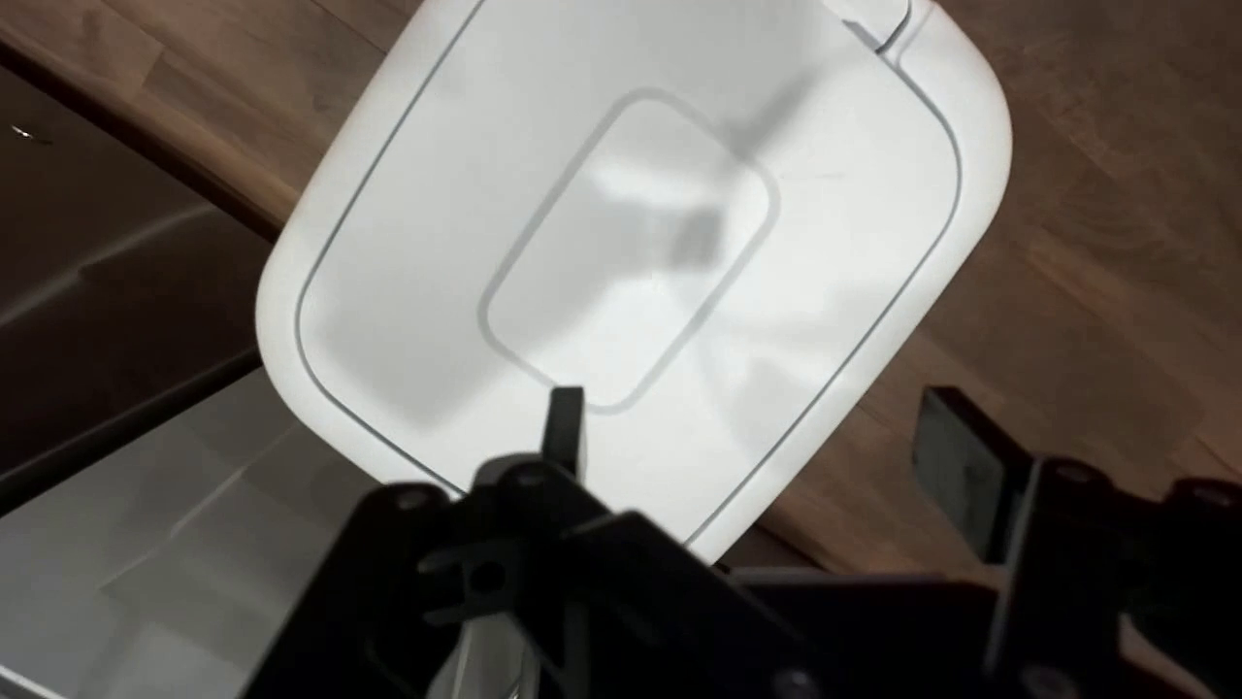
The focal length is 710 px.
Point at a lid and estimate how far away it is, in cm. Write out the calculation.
Pixel: (640, 224)
Edge pixels: (422, 85), (814, 399)
Span in the image = √((814 - 422)² + (399 - 85)²) = 502 px
Real span ≈ 26.1 cm
Distance = focal length × real span / span in the image = 710 × 26.1 / 502 = 36.9 cm
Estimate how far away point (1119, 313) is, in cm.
97.9
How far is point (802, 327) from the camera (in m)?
0.373
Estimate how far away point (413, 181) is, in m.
0.376
